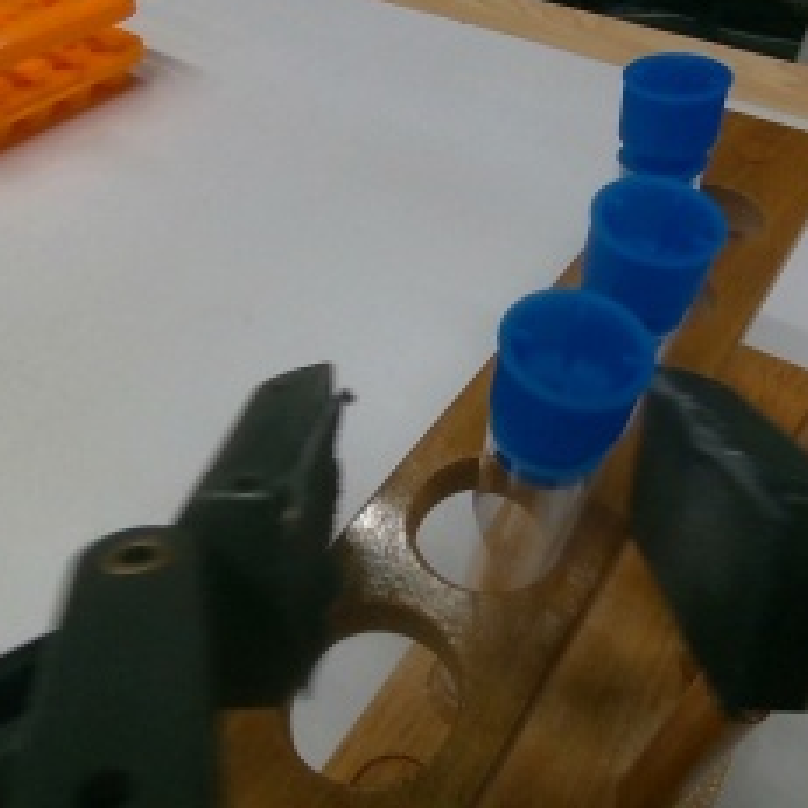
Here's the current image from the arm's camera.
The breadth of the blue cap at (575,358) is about 0.012 meters.
